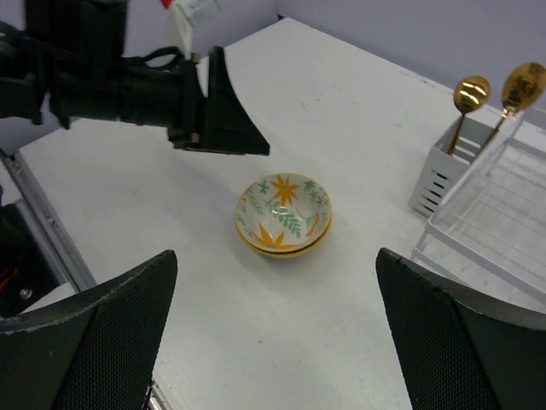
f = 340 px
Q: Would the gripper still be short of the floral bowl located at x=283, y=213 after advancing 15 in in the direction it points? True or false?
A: false
